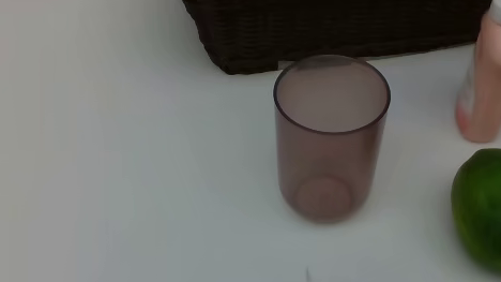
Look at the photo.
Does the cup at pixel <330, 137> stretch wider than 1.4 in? Yes
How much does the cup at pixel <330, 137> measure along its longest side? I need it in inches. 4.5 in
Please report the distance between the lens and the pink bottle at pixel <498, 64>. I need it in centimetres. 44.9 cm
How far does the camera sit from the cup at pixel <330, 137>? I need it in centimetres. 39.0 cm
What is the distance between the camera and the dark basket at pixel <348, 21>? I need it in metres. 0.525 m
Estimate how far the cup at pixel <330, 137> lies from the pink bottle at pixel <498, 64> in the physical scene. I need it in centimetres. 14.4 cm
